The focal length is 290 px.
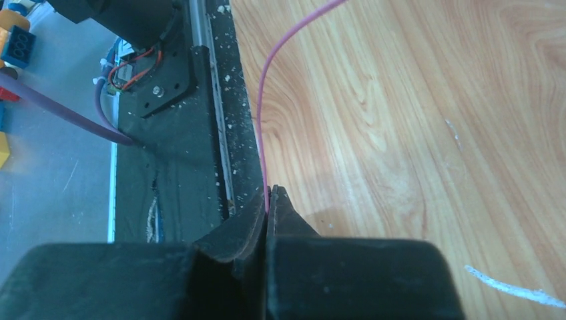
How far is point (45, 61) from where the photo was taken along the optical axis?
18.07 inches

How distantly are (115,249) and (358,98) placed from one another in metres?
0.172

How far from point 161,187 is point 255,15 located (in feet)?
0.563

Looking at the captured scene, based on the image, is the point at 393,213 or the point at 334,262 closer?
the point at 334,262

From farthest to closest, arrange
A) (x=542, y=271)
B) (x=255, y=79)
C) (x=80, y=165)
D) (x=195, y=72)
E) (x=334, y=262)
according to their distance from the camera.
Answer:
(x=80, y=165) > (x=195, y=72) > (x=255, y=79) > (x=542, y=271) > (x=334, y=262)

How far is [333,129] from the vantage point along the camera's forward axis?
186 mm

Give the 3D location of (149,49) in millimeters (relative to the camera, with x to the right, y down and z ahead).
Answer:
(-135, -112, 294)

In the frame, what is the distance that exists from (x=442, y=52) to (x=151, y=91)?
0.822 feet

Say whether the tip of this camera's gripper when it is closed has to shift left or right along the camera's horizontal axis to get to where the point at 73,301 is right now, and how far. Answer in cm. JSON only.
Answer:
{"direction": "left", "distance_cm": 1.6}

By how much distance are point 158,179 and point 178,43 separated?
0.136 meters

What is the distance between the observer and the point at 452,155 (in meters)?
0.149

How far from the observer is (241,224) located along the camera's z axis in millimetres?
92

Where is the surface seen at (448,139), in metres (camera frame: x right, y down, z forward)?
(0.090, -0.010, 0.152)

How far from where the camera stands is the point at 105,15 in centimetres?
25.1

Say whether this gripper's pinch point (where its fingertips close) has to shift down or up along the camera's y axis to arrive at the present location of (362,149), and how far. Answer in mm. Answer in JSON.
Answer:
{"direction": "up", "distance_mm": 23}

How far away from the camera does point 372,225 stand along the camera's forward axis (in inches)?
6.23

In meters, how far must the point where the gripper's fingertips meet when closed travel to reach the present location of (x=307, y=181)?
0.043

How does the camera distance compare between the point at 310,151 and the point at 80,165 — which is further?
the point at 80,165

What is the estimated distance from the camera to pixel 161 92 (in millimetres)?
272

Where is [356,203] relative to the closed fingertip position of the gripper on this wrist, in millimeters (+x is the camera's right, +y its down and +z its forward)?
(50, 8, 17)

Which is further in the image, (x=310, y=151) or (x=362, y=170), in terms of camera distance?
(x=310, y=151)

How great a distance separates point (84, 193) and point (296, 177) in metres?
0.242

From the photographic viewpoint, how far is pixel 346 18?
205mm

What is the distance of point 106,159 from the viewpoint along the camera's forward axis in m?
0.296

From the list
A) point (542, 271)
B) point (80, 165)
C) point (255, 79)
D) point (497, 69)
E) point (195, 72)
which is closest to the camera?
point (542, 271)

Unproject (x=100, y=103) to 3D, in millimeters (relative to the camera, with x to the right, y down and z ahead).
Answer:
(-212, -64, 335)

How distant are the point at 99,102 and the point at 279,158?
0.245 metres
